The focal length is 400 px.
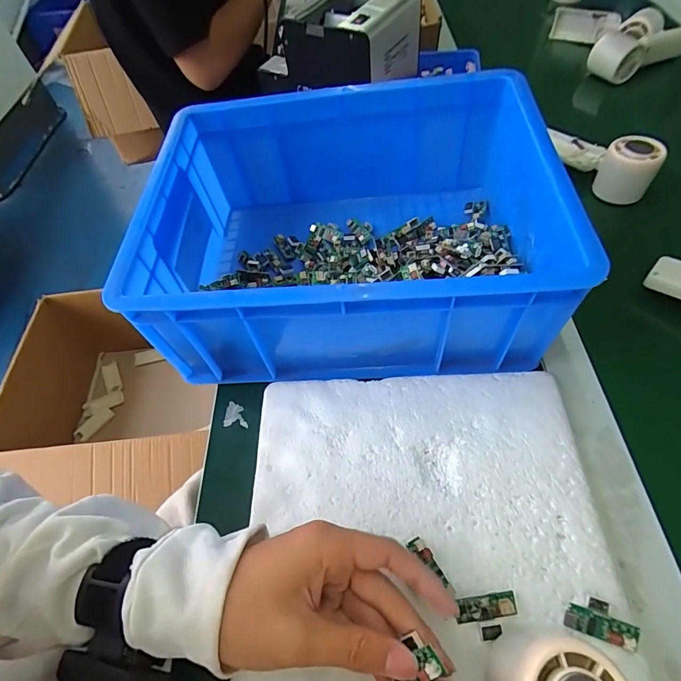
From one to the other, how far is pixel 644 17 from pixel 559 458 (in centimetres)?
73.5

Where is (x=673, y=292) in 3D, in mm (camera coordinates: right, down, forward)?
(310, -45, 377)

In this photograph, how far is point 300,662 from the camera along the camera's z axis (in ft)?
0.684

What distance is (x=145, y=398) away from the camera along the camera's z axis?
1121 mm

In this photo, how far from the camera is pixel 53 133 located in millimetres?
1937

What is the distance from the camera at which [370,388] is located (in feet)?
1.164

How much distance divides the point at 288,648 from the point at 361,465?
13.2 centimetres

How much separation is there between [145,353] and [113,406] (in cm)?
18.0

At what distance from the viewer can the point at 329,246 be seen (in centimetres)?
44.2

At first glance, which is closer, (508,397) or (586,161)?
(508,397)

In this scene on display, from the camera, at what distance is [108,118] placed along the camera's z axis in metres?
1.088

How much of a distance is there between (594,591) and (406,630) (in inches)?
5.06

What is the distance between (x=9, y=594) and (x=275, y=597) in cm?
16.6

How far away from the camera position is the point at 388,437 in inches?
12.88

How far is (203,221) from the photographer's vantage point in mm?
435

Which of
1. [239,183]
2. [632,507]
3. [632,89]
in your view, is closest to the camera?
[632,507]

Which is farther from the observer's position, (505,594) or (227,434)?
(227,434)

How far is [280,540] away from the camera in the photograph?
0.788ft

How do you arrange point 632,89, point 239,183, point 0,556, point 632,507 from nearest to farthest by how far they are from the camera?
point 0,556 < point 632,507 < point 239,183 < point 632,89

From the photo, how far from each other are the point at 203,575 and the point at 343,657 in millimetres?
86

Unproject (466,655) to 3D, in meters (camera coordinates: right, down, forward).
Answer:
(0.076, 0.189, 0.243)

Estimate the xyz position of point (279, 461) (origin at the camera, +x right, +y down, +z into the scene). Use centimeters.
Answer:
(-4.9, 9.8, 32.6)

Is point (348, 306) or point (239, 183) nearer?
point (348, 306)
